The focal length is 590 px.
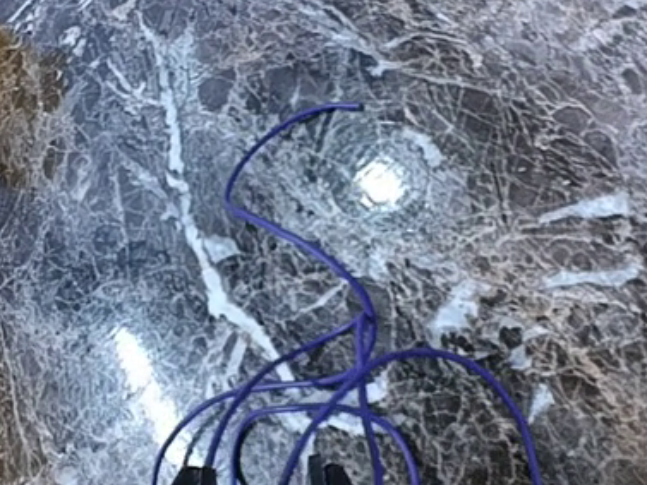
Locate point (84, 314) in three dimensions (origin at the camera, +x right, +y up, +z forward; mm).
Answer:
(-83, -26, 194)

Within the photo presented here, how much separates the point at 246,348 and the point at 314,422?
0.030 m

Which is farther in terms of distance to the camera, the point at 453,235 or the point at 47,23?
the point at 47,23

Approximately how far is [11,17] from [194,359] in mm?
254

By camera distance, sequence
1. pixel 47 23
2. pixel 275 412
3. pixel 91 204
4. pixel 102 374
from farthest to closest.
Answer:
pixel 47 23 > pixel 91 204 > pixel 102 374 > pixel 275 412

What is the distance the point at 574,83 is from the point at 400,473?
0.359 ft

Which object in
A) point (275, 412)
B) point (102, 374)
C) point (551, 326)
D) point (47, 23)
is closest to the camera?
point (551, 326)

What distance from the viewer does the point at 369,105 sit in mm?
170

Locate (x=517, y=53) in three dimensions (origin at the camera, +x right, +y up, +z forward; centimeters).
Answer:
(5.6, 5.2, 15.5)

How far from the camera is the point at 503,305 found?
0.138 m

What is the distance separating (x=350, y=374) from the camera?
0.149 m

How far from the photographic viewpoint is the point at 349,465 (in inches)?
5.58

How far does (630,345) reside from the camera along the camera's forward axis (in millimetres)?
122

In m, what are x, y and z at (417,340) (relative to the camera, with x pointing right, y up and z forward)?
(0.024, -0.024, 0.144)

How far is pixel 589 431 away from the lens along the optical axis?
0.395 feet

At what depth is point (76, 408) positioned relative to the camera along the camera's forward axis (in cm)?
18.3

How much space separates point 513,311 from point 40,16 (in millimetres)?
280

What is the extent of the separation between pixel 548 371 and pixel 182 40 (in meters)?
0.176

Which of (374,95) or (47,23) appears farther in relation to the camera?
(47,23)

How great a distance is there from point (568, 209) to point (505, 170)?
0.020 metres

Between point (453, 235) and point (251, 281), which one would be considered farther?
point (251, 281)

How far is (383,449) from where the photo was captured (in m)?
0.139

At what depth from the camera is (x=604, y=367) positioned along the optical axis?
0.123 m
